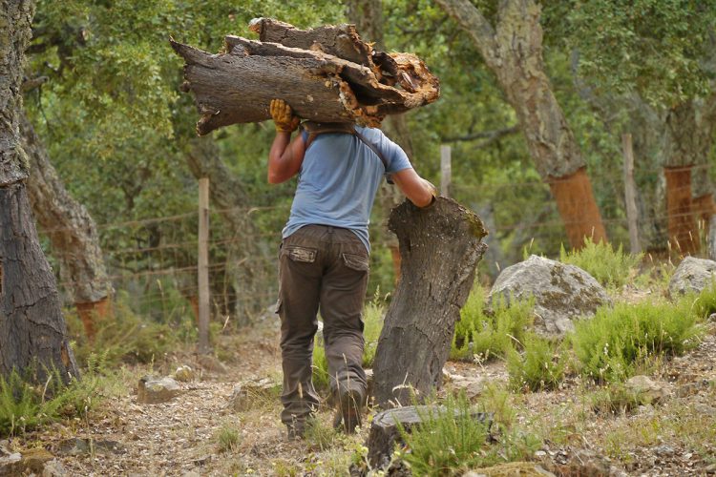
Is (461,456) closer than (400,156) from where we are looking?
Yes

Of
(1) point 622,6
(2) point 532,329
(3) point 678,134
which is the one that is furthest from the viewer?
(3) point 678,134

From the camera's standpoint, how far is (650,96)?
81.0ft

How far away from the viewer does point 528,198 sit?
44750 mm

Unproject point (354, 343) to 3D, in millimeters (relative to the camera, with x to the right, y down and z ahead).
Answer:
(-20, 625, 11812)

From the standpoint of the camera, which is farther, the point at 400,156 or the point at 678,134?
the point at 678,134

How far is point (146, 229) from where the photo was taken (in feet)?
104

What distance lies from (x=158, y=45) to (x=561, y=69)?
1722cm

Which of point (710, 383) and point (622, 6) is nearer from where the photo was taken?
point (710, 383)

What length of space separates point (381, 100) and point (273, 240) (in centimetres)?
2445

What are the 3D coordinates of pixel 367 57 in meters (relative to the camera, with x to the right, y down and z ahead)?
(0.05, -1.01, 11.14)

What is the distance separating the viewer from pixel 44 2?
21250 mm

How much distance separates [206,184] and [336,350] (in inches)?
442

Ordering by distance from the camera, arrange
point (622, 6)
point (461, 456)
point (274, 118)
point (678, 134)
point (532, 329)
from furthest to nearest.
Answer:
point (678, 134)
point (622, 6)
point (532, 329)
point (274, 118)
point (461, 456)

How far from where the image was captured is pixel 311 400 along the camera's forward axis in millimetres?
12148

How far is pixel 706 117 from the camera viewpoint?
29.4 metres

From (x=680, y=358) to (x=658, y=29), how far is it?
39.5 ft

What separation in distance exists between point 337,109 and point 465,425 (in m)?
2.41

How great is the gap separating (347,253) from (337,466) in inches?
76.0

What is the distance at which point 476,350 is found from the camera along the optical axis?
15359 mm

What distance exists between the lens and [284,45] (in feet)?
39.3

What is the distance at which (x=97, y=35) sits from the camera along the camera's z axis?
74.3 ft

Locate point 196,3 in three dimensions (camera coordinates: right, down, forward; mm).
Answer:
(-1797, -2614, 22141)
